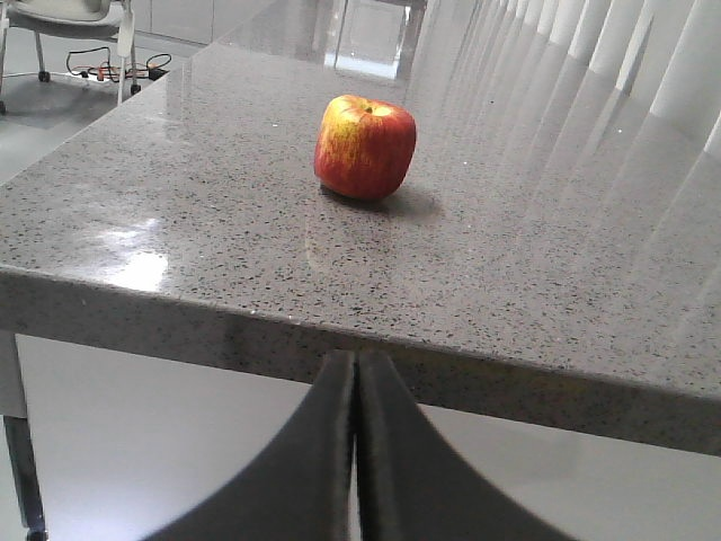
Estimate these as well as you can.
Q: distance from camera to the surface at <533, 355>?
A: That's 27.3 cm.
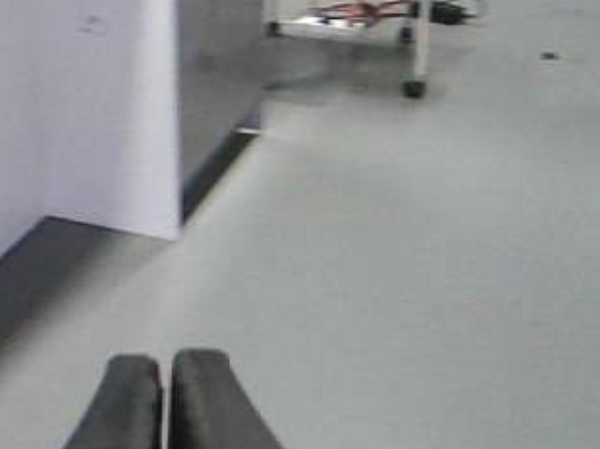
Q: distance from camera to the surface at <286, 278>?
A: That's 187.2 cm.
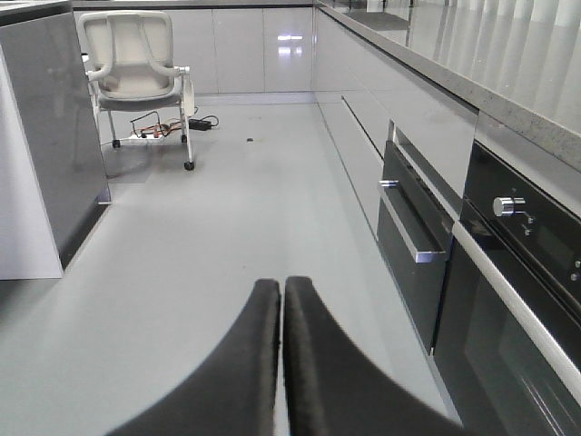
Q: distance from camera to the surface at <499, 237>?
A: That's 77.7 cm.
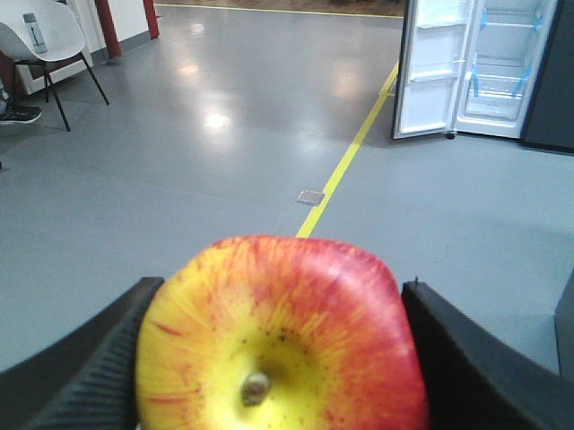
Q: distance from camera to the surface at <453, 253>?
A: That's 180.0 cm.
